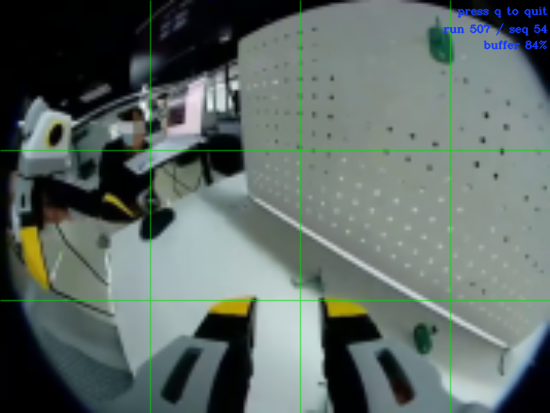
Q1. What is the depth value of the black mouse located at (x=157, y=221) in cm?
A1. 32.8 centimeters or so.

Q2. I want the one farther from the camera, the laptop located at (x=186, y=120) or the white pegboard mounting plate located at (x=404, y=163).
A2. The farther one is the laptop.

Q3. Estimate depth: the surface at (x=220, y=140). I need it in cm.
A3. 242.6 centimeters, roughly.

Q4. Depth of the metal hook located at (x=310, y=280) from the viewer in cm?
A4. The metal hook located at (x=310, y=280) sits about 24.5 centimeters away.

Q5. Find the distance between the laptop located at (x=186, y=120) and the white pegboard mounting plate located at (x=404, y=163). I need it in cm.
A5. They're about 69.9 centimeters apart.

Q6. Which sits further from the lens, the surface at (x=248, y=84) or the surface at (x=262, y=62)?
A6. Looks like the surface at (x=248, y=84).

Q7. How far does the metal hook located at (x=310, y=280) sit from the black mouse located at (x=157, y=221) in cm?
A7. Roughly 33.8 centimeters in a straight line.

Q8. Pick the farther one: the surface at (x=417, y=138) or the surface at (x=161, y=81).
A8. Farther: the surface at (x=161, y=81)

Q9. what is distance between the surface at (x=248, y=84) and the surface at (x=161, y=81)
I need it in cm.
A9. My estimate is 591.8 centimeters.

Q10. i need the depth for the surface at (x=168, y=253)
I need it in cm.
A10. Its depth is about 28.2 centimeters.

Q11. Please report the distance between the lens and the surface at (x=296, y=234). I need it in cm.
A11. Roughly 32.8 centimeters from the viewpoint.

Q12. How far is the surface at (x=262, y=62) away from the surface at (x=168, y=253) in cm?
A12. They're about 38.0 centimeters apart.

